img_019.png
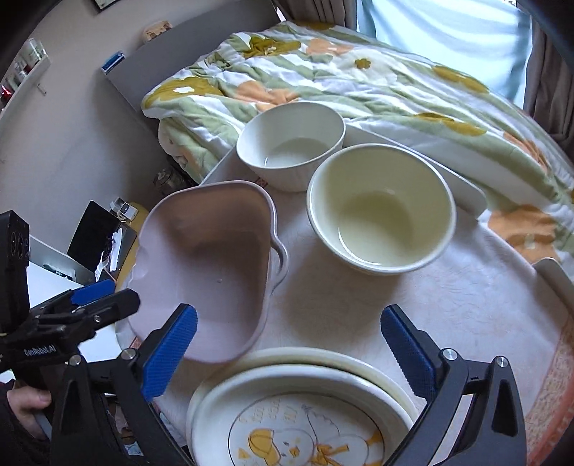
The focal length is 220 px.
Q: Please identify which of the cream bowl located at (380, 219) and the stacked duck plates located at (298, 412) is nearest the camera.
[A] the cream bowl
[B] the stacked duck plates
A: [B] the stacked duck plates
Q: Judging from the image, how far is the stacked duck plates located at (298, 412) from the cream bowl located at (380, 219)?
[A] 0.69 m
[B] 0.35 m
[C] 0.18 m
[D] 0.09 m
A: [C] 0.18 m
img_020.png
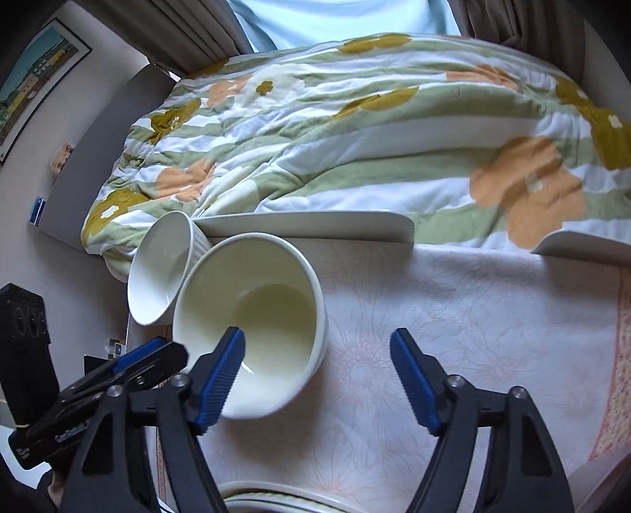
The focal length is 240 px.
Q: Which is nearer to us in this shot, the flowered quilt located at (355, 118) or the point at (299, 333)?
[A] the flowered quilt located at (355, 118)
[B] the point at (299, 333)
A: [B] the point at (299, 333)
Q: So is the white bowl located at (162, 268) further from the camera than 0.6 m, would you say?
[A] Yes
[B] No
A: [B] No
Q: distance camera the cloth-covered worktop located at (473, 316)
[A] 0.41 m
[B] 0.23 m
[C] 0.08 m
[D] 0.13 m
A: [D] 0.13 m
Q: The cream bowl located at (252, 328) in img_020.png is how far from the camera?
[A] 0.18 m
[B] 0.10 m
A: [A] 0.18 m
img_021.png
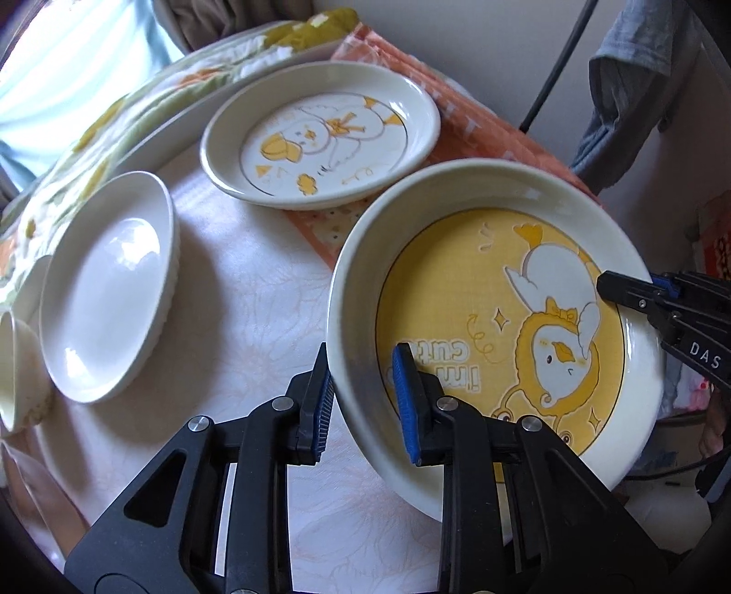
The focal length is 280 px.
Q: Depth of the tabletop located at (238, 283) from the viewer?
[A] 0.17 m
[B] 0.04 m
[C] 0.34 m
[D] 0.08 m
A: [A] 0.17 m
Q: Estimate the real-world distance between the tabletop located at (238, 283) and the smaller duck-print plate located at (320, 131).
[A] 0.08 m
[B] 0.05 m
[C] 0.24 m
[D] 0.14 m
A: [D] 0.14 m
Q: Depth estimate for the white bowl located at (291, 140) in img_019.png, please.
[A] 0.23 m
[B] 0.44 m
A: [A] 0.23 m
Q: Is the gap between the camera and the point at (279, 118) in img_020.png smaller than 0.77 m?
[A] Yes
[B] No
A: [A] Yes
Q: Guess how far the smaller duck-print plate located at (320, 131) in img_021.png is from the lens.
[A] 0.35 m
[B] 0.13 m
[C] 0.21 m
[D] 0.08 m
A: [C] 0.21 m
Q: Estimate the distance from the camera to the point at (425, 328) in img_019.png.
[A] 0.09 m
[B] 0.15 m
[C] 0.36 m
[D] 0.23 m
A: [B] 0.15 m
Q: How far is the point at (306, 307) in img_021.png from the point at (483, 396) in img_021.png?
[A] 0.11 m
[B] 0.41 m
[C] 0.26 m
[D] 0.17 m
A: [A] 0.11 m
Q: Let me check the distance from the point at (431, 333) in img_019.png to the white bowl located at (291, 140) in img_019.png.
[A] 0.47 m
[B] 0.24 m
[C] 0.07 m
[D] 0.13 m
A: [B] 0.24 m
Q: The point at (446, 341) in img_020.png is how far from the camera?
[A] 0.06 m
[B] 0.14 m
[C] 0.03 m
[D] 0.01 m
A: [B] 0.14 m
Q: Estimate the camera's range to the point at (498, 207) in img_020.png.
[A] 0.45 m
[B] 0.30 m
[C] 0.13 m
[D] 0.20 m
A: [B] 0.30 m
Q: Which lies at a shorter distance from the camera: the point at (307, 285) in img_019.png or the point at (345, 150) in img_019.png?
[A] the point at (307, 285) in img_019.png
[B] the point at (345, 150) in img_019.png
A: [B] the point at (345, 150) in img_019.png
